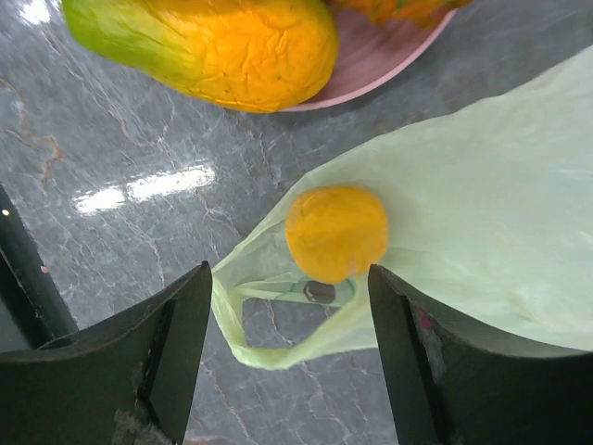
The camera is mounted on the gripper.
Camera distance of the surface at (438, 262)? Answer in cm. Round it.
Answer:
24
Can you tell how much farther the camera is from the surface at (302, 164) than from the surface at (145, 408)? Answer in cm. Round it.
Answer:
15
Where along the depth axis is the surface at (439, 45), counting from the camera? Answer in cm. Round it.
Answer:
21
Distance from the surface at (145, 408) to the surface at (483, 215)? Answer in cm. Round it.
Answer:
23
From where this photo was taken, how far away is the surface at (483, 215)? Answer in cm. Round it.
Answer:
24
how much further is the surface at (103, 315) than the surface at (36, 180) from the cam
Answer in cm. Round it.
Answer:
4
